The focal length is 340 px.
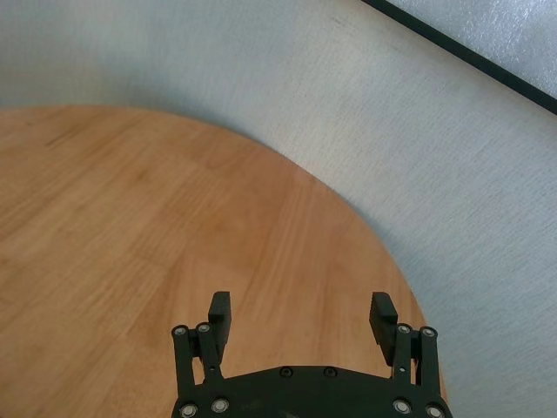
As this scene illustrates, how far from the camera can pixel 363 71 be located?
434 mm

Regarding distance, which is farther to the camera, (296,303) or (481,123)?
(481,123)

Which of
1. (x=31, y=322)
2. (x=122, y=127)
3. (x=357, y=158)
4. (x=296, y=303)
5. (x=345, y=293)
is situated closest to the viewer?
(x=31, y=322)

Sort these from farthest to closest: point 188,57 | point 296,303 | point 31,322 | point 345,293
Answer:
point 188,57
point 345,293
point 296,303
point 31,322

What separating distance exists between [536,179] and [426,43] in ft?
0.673

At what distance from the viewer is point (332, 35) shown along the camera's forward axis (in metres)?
0.429

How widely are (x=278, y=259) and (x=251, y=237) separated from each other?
4.0 centimetres

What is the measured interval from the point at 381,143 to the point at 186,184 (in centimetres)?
26.3

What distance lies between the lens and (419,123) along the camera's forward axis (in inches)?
16.98

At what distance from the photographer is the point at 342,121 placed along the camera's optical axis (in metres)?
0.477

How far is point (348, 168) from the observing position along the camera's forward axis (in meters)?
0.507

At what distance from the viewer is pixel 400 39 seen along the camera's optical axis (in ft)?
1.303

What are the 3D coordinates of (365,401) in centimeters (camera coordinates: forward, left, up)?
(9.9, -2.5, -5.5)

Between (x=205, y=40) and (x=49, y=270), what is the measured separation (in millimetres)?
390

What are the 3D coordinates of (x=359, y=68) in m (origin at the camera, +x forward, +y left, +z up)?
(0.434, -0.102, 0.181)

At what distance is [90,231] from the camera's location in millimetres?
327

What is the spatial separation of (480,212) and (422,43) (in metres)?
0.225

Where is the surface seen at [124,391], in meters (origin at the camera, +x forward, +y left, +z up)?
(0.248, 0.112, -0.131)

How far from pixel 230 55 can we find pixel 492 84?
0.347 metres

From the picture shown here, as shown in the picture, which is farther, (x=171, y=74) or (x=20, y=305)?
(x=171, y=74)

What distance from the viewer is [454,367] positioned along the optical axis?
58.6cm

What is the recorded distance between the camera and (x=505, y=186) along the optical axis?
0.418 metres

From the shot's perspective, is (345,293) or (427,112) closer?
(345,293)
